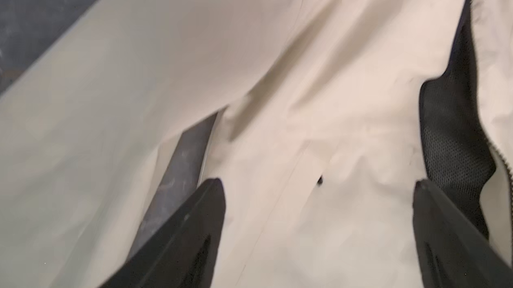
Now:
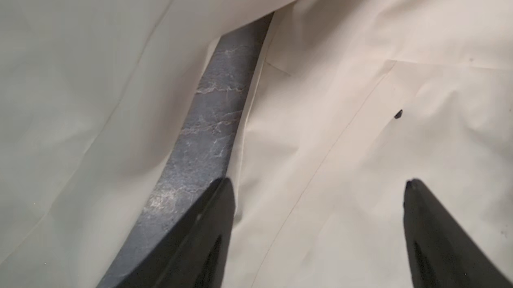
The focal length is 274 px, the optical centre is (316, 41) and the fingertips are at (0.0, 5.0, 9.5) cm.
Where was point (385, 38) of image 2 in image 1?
[297, 123]
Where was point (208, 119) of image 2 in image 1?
[169, 209]
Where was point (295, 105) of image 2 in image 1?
[232, 185]
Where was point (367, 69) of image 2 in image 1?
[289, 149]
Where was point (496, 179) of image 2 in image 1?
[408, 223]
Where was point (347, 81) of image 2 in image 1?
[272, 161]
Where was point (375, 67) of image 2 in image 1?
[295, 146]
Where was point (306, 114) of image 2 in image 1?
[241, 191]
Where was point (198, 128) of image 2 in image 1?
[161, 217]
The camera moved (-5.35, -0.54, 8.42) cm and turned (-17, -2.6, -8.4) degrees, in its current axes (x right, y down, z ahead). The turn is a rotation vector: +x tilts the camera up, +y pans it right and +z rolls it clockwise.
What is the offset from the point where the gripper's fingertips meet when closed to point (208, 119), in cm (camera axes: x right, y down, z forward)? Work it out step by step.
Match in image 1: (169, 209)
Lens distortion: small, but non-square pixels can throw off triangulation
Estimated depth ≈ 16.9 cm
Right of the camera ≈ -6.6 cm
Down from the camera ≈ 4.5 cm
From the fingertips = (right, down, depth) - fingertips = (-6.6, 4.5, 16.9) - (0.0, 5.0, 9.5) = (-6.6, -0.5, 7.4) cm
Between the fingers? no
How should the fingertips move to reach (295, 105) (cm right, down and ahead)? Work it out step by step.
Match in image 1: (232, 185)
Lens distortion: small
Corrected for the turn = (232, 185) rotated by (17, 2.6, 8.4) degrees = (240, 81)
Disparity in x = 240 - 295 = -55 px
Pixels from centre = 240 - 316 = -76 px
Depth = (focal length * move right - pixels from centre * move ahead) / disparity = (274 * (-5.35) - (-76) * 8.42) / (-55) = (-1465.9 - (-639.92)) / (-55) = -825.98 / (-55) = 15.0 cm
Right of the camera ≈ -1.2 cm
Down from the camera ≈ 3.3 cm
From the fingertips = (right, down, depth) - fingertips = (-1.2, 3.3, 15.0) - (0.0, 5.0, 9.5) = (-1.2, -1.7, 5.5) cm
Between the fingers? no
